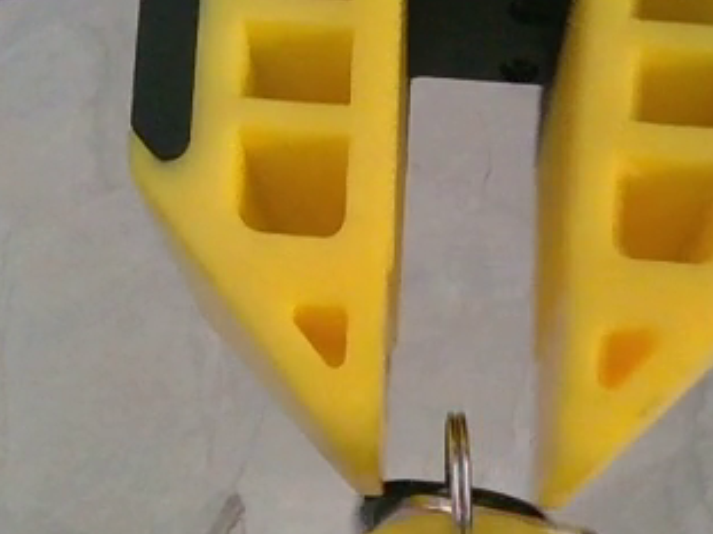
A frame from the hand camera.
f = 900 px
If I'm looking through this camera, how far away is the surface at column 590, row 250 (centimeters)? 8.3 cm.
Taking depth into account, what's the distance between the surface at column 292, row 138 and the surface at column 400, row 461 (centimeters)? 33.0 cm.
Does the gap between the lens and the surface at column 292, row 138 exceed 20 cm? No.
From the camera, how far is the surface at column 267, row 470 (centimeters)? 41.0 cm.
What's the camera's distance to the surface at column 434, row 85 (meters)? 0.545 m.
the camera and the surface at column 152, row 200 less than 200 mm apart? Yes.
